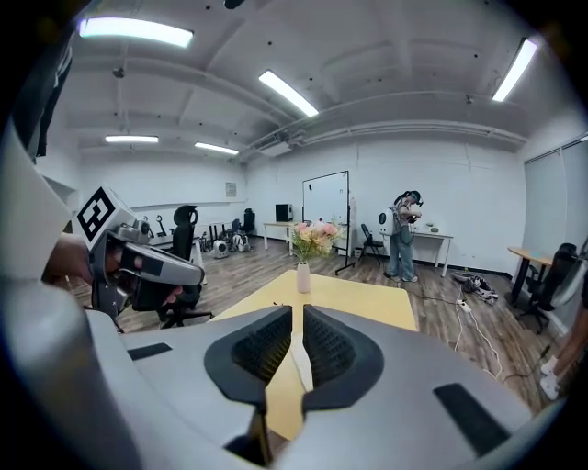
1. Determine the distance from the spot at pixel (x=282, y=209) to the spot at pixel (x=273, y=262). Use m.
I'd say 1.66 metres.
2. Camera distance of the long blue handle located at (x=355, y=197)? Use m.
I don't see a long blue handle.
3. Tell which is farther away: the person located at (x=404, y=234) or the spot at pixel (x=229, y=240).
The spot at pixel (x=229, y=240), by depth.
